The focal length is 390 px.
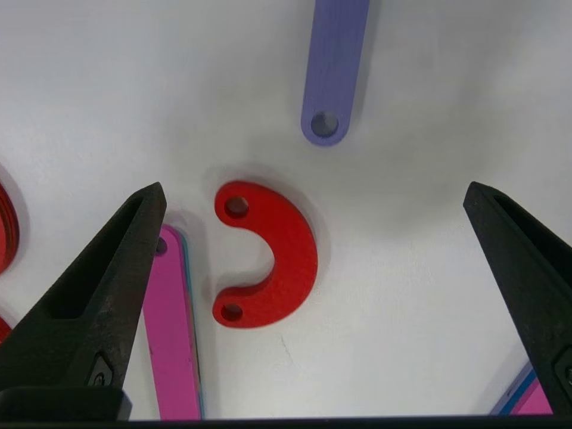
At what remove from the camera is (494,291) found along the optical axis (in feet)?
0.557

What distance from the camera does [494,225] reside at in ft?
0.343

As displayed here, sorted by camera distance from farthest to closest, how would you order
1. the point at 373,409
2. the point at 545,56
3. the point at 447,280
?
the point at 373,409 > the point at 447,280 > the point at 545,56

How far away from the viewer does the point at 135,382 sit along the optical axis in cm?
20.0

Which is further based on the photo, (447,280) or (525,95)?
(447,280)

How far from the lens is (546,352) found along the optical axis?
85 mm

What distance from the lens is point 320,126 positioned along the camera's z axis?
14.6 centimetres

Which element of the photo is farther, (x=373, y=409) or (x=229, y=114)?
(x=373, y=409)

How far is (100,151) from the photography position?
157mm

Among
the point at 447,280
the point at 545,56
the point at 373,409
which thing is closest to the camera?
the point at 545,56

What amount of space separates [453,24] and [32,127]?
16.7cm

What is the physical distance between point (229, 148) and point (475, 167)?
0.322ft

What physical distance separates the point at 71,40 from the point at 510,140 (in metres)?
0.171

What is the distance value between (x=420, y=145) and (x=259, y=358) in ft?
0.409

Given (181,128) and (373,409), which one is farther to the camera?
(373,409)

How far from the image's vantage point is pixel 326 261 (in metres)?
0.169

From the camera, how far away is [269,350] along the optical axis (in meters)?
0.187

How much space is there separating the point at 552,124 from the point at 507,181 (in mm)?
26

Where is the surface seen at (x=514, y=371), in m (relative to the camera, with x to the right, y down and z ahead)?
(0.111, 0.076, 0.184)

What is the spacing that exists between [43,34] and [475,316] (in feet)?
0.699

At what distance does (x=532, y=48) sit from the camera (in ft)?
0.445

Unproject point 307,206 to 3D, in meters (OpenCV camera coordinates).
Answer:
(0.009, -0.003, 0.160)

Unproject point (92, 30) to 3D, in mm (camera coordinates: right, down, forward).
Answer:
(-72, -68, 141)
